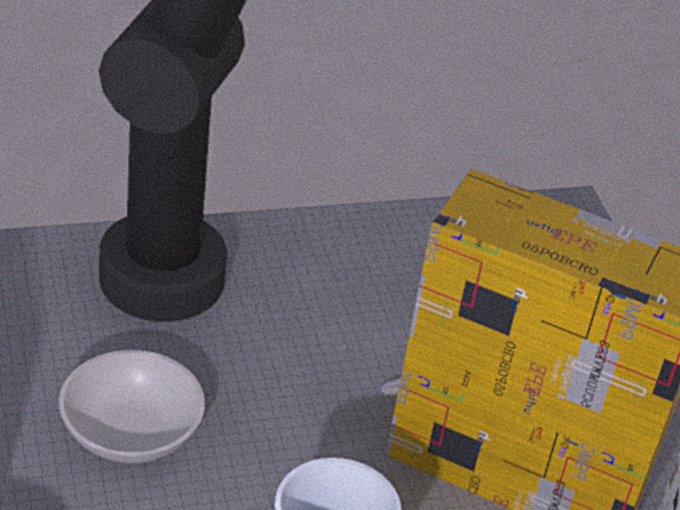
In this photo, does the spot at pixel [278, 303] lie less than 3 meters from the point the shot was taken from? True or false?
true
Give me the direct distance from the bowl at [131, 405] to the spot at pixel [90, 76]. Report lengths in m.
About 1.898 meters apart.
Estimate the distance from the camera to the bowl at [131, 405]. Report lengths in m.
Depth: 1.051 meters.
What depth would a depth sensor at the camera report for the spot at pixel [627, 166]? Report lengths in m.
I'd say 2.856 meters.
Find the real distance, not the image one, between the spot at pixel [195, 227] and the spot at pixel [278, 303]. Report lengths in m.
That's roughly 0.092 meters.
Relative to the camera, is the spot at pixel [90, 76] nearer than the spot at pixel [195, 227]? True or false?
false
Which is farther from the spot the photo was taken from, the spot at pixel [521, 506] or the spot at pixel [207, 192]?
Probably the spot at pixel [207, 192].
